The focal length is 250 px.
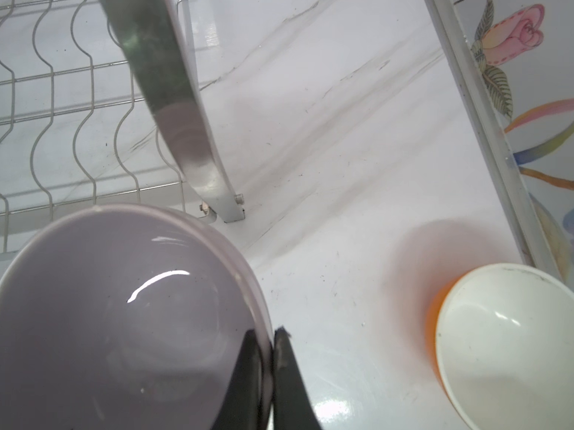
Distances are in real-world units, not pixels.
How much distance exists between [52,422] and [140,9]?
15.2 cm

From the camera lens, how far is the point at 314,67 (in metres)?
0.277

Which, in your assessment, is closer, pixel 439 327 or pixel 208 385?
pixel 208 385

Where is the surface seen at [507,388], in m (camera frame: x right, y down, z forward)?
(0.176, 0.130, 0.227)

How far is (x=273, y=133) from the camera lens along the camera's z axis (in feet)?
0.859

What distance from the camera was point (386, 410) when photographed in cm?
23.4

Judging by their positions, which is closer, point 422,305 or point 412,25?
point 422,305

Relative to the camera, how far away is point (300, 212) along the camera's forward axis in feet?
0.826

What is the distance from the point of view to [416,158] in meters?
0.270

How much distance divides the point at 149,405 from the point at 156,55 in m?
0.151

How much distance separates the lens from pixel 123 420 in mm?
117

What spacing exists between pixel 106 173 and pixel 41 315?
0.175 m

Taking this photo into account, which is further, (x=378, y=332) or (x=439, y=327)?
(x=378, y=332)

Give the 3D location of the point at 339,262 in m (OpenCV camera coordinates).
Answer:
(0.049, 0.042, 0.248)

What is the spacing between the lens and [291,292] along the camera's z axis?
241mm

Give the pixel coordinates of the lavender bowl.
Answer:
[116, 318]

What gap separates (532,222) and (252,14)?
40.4cm

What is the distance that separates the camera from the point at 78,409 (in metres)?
0.108
